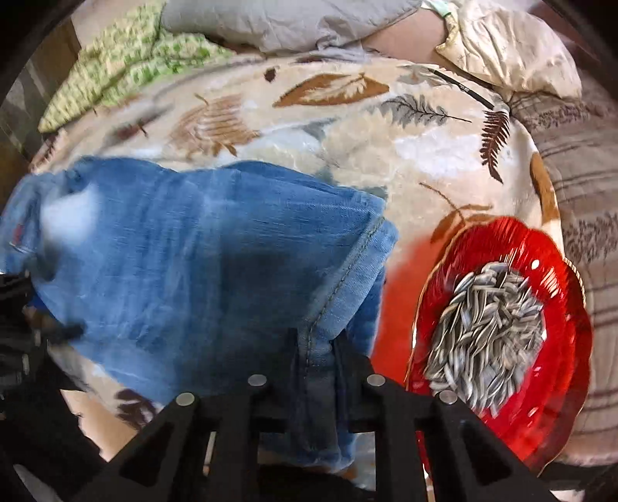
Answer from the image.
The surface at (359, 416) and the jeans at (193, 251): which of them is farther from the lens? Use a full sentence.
Depth comparison of the surface at (359, 416) and the jeans at (193, 251): the farther is the jeans at (193, 251).
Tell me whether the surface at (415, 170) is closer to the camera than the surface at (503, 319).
no
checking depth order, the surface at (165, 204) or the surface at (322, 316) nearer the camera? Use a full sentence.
Of the two, the surface at (165, 204) and the surface at (322, 316), the one nearest the camera is the surface at (322, 316).
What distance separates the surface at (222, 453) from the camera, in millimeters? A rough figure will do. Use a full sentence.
The range from the camera to the surface at (222, 453) is 44 mm.
